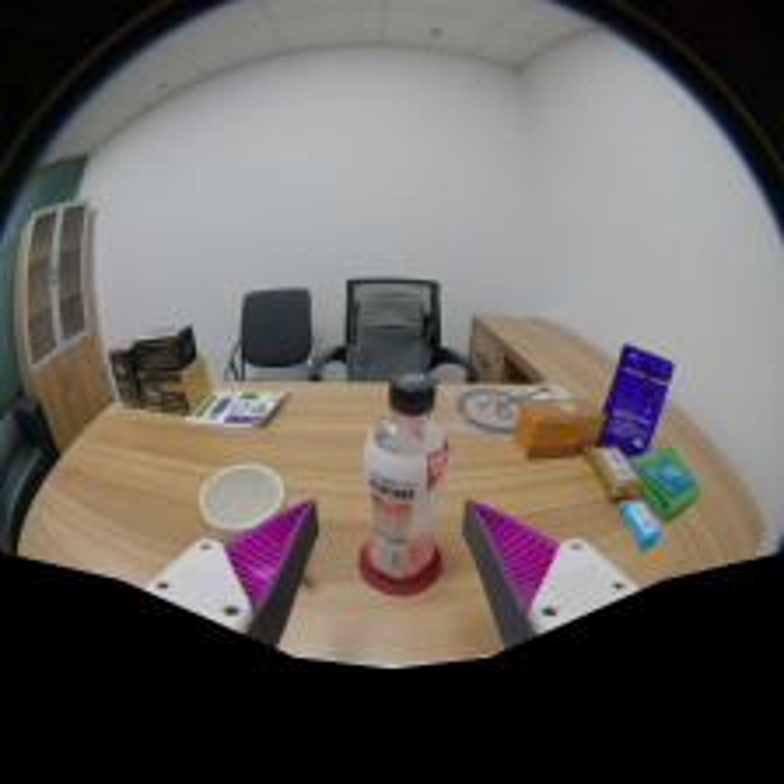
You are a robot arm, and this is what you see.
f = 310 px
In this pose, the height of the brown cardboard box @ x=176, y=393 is 8.5 cm.
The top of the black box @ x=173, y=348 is 17.2 cm above the table.
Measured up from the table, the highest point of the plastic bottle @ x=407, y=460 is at 21.2 cm.
